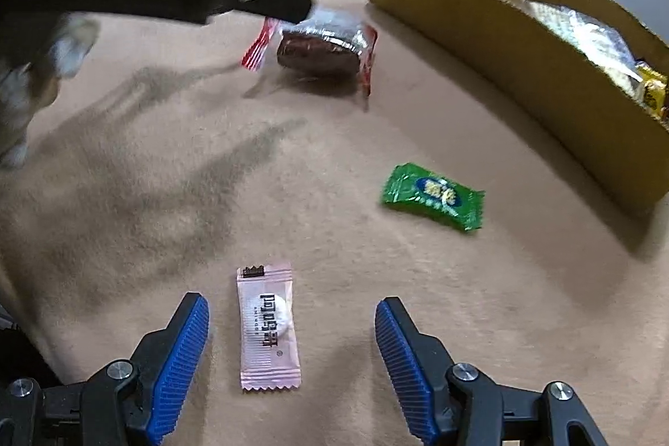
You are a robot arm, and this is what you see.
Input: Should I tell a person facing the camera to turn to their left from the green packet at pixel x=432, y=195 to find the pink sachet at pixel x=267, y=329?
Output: no
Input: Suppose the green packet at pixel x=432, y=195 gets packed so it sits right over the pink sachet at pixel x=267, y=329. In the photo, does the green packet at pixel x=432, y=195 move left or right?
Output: left
